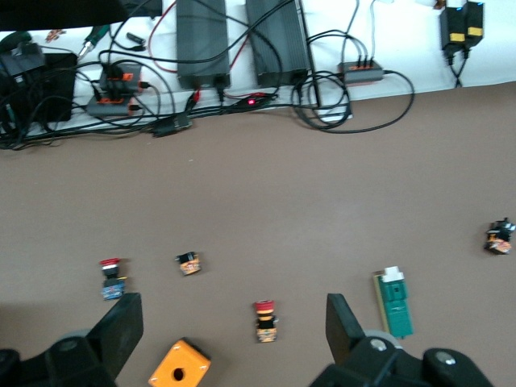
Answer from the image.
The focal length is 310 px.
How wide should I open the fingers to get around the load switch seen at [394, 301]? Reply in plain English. The width across the load switch seen at [394, 301] works out to 2.1 inches.
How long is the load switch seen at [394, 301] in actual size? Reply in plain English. Physically, the load switch seen at [394, 301] is about 5.4 inches in length.
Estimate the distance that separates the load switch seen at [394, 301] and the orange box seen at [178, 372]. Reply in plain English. As the crow flies, the load switch seen at [394, 301] to the orange box seen at [178, 372] is 16.8 inches.
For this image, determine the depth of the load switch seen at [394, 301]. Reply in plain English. The load switch seen at [394, 301] lies at roughly 23.9 inches from the camera.
